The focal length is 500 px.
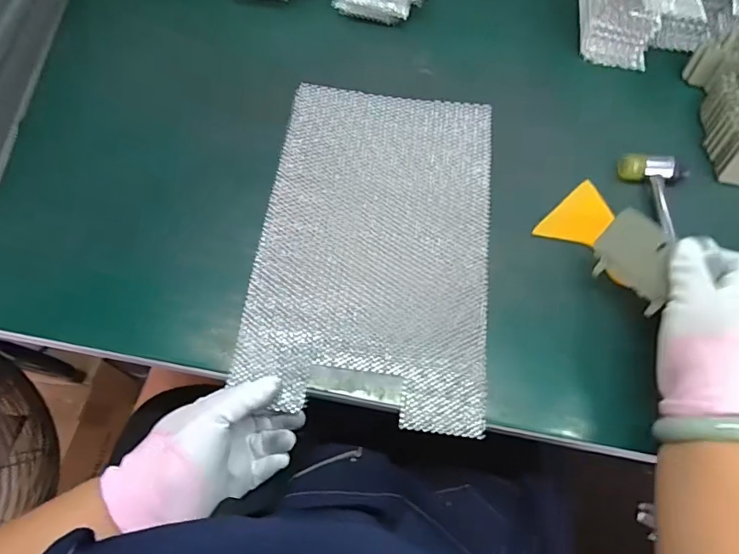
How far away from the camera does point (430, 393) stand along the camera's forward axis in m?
0.395

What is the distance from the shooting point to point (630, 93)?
0.551m

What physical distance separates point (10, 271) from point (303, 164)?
1.065ft

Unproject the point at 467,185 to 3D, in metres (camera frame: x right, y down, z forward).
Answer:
(0.094, -0.088, 0.475)

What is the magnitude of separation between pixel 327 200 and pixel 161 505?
0.281 m

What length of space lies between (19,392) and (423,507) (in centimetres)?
67.8

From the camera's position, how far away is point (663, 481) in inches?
12.93

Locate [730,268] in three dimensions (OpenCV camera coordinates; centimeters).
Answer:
(26.2, -0.6, 36.1)

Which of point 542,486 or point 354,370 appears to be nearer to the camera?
point 354,370

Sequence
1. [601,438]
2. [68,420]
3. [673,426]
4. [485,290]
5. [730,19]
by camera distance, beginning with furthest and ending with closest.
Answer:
[68,420] → [730,19] → [485,290] → [601,438] → [673,426]

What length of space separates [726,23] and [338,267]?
18.73 inches

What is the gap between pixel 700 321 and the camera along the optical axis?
33.5 centimetres

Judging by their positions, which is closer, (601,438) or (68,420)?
(601,438)

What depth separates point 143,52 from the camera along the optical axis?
1.796 ft

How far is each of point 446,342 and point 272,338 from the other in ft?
0.473

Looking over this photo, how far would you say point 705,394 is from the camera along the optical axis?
0.318m

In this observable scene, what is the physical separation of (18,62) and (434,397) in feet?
1.694

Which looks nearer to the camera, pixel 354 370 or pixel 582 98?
pixel 354 370

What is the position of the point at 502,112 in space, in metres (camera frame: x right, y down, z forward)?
(0.144, -0.179, 0.538)

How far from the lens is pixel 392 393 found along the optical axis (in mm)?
394

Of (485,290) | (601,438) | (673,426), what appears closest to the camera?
(673,426)

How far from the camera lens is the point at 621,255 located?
0.409 meters

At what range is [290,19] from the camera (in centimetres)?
57.9
